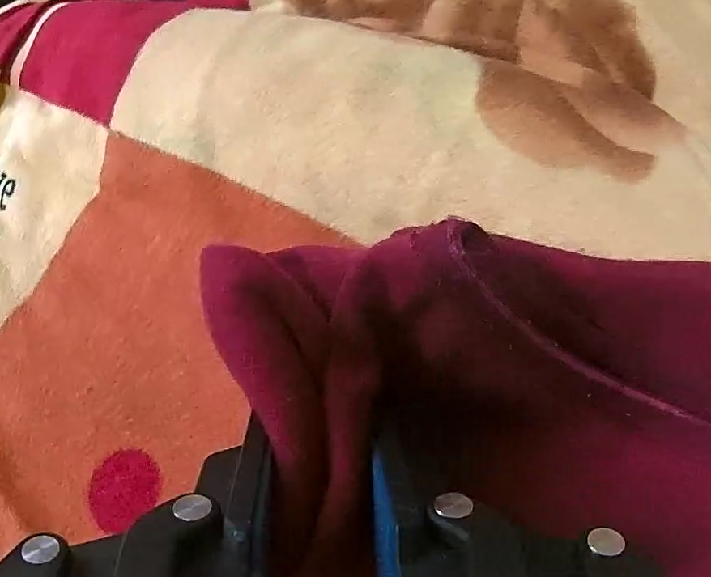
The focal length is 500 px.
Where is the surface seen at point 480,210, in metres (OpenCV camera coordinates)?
(0.035, -0.022, 0.135)

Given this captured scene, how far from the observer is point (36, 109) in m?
0.22

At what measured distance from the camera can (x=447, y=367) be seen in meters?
0.11

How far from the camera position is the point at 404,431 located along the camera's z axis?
103mm

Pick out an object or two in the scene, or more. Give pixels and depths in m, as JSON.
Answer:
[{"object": "maroon garment", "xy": [590, 399], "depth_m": 0.109}]

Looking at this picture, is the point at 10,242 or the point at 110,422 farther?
the point at 10,242

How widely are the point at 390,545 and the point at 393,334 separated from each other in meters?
0.05

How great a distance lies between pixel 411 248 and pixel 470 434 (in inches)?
1.91

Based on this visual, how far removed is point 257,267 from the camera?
0.12 m

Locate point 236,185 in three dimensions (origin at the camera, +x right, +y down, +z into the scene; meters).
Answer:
(-0.040, -0.035, 0.163)

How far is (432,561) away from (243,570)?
0.099 feet

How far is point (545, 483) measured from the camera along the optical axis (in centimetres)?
11.3

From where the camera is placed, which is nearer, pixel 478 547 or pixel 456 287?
pixel 478 547

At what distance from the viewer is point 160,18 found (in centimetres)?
19.0

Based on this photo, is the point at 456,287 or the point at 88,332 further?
the point at 88,332

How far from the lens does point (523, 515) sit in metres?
0.11

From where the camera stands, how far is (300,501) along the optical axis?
9.3cm

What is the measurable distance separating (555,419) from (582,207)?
0.06 metres
